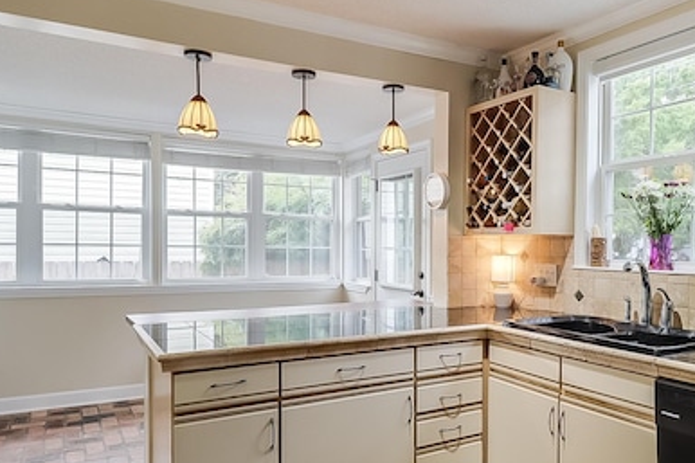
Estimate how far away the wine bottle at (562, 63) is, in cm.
313.2
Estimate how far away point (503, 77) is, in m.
3.301
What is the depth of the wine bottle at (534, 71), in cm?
311.7
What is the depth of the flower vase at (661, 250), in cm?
271.3
